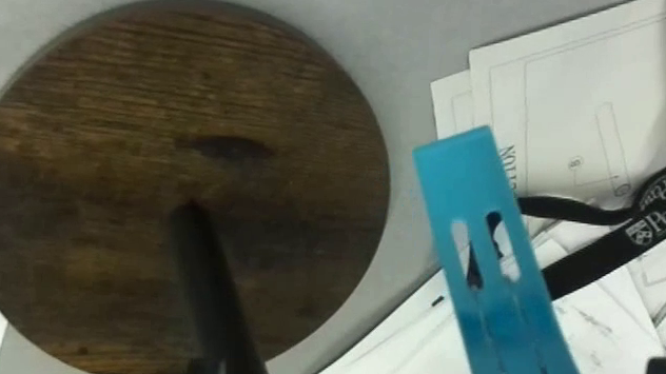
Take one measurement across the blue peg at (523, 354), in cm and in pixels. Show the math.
True size ≈ 2.1 cm
Opposite edges: (471, 373), (564, 341)
Size in pixels = sqrt((564 - 471)^2 + (373 - 341)^2) = 98 px
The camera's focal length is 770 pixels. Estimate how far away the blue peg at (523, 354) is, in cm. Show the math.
Distance from the camera = focal length * true size / size in pixels = 770 * 2.1 / 98 = 16.5 cm
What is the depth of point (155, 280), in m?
0.311
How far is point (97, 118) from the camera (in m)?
0.271
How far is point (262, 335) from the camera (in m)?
0.342
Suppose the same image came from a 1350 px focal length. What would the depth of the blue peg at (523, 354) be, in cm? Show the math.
Distance from the camera = focal length * true size / size in pixels = 1350 * 2.1 / 98 = 28.9 cm
